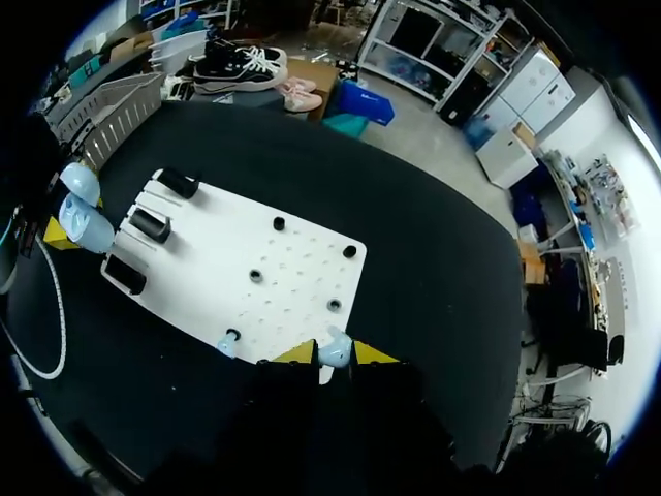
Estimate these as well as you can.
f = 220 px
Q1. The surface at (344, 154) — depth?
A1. About 30.2cm

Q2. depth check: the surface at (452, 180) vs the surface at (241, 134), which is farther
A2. The surface at (452, 180)

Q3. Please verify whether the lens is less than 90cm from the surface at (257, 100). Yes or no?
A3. Yes

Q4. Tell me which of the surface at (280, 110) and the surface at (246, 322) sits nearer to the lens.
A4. The surface at (246, 322)

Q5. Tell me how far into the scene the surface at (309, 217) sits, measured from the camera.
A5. About 24.9cm

